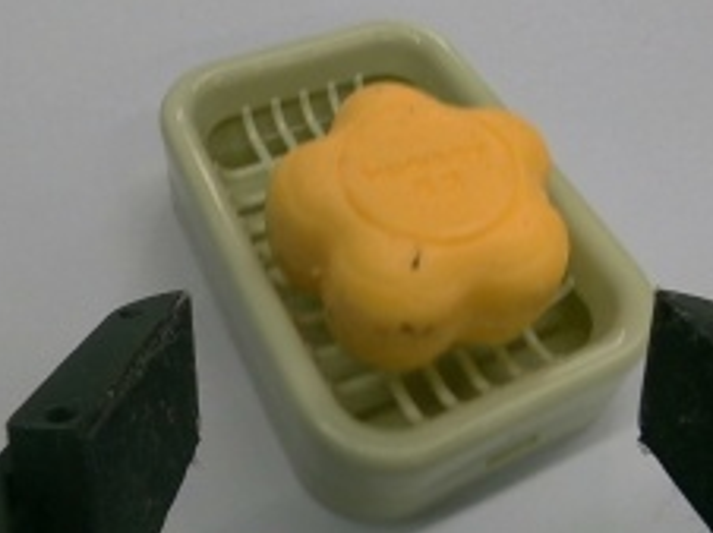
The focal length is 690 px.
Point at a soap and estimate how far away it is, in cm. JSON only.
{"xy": [414, 222], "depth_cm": 13.3}
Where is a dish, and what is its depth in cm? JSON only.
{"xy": [222, 96], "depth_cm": 18.3}
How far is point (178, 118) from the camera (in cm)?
17.1
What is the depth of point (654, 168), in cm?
21.4
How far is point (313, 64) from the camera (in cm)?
19.0
